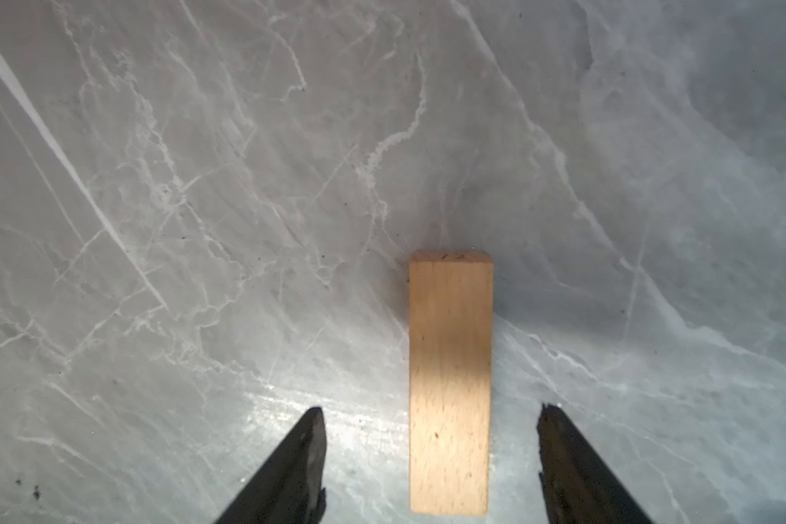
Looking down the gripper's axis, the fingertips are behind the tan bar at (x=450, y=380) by 1.8 centimeters.
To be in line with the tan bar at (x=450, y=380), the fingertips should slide 0.6 centimeters right.
